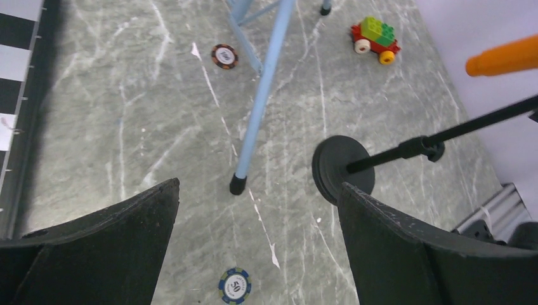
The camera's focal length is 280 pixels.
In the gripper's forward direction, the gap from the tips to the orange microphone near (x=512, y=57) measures 17cm.
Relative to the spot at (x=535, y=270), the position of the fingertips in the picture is higher.
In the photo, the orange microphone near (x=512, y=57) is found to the right of the gripper.
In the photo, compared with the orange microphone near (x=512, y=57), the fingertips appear lower.
